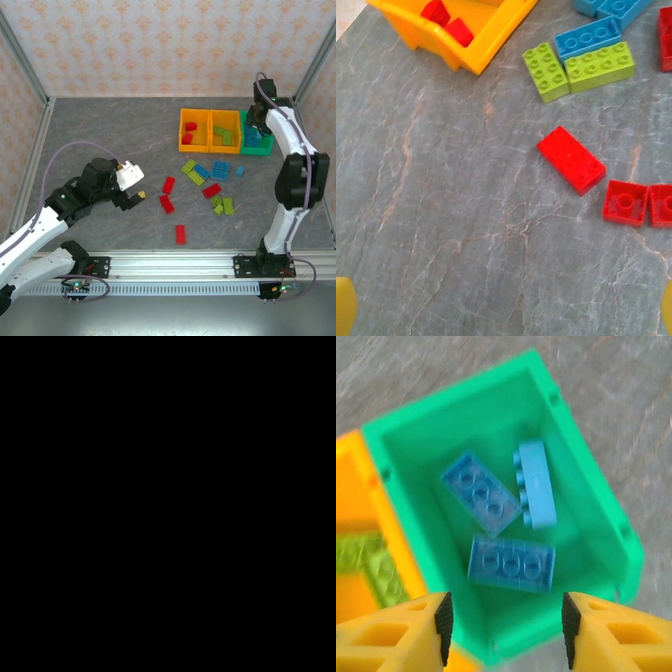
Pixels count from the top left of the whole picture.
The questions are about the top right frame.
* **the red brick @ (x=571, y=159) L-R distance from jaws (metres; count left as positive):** -0.058
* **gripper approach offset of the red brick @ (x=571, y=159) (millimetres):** 196
